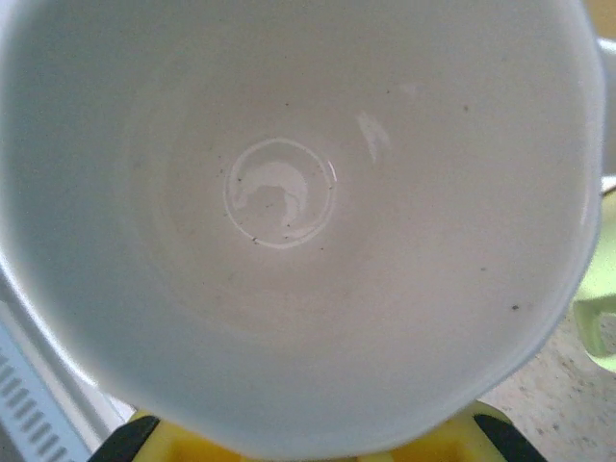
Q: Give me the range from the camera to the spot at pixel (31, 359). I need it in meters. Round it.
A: 0.29
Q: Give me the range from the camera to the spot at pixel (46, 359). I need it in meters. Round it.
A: 0.29
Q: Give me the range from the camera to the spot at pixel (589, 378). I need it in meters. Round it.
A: 0.25
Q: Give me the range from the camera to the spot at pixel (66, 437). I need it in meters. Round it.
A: 0.27
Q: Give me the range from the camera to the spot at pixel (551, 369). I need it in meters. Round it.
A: 0.25
